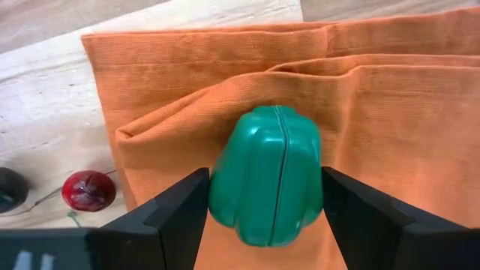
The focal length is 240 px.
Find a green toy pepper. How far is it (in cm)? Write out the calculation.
Position in the image: (267, 176)
Edges: (265, 106), (265, 246)
Span in the image = 246 - 106 = 140 px
True span ~ 5.3 cm
Depth = focal length * true span / span in the image = 240 * 5.3 / 140 = 9.1 cm
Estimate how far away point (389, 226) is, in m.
0.062
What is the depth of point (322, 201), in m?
0.091
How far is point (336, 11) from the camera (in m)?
0.103
